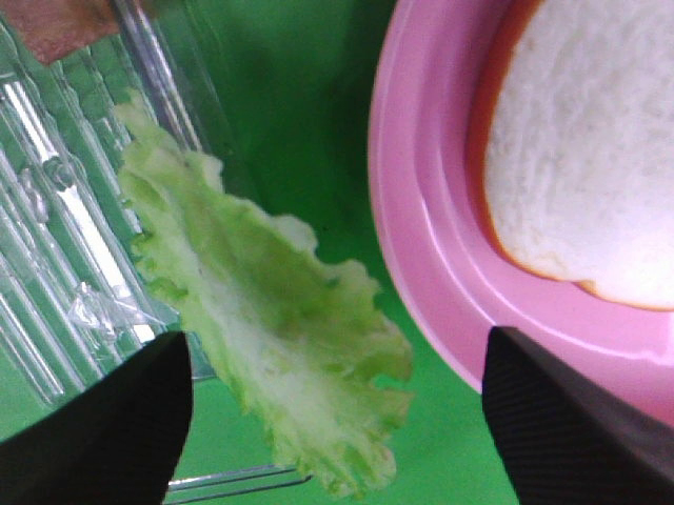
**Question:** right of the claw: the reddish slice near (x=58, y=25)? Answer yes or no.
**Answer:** No

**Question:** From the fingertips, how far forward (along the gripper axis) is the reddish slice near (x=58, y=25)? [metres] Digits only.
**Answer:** 0.061

